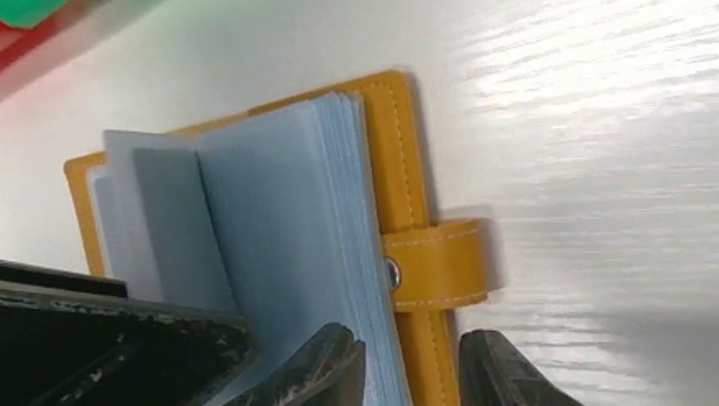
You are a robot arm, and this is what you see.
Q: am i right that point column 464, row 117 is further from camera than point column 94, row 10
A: No.
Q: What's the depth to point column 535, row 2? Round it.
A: Approx. 7 inches.
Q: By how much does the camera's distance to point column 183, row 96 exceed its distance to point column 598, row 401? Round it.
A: Approx. 3 inches.
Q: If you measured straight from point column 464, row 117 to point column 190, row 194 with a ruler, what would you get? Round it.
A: Approx. 3 inches.
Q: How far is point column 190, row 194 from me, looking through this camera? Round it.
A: Approx. 9 inches.
